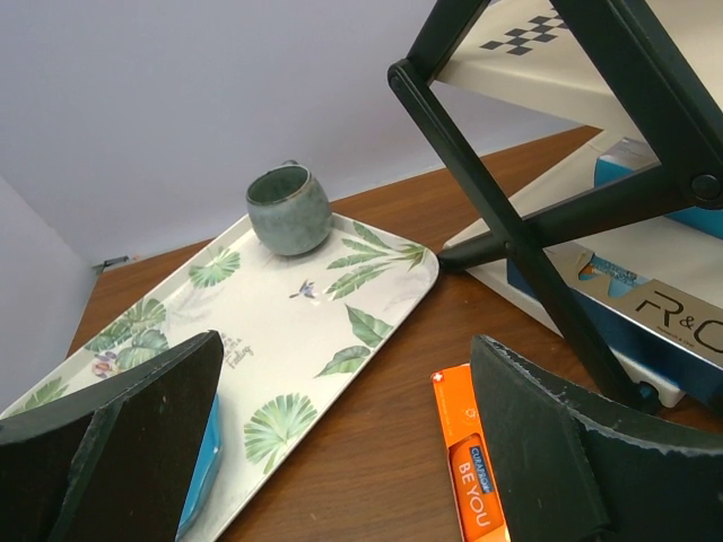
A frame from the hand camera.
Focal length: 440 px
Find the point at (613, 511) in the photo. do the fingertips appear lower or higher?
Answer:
Higher.
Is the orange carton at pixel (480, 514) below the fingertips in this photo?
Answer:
Yes.
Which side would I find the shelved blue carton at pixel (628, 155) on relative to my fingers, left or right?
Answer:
Right.
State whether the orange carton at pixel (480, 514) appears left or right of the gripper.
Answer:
Right.
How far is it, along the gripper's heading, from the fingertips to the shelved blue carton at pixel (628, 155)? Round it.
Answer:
30 cm.
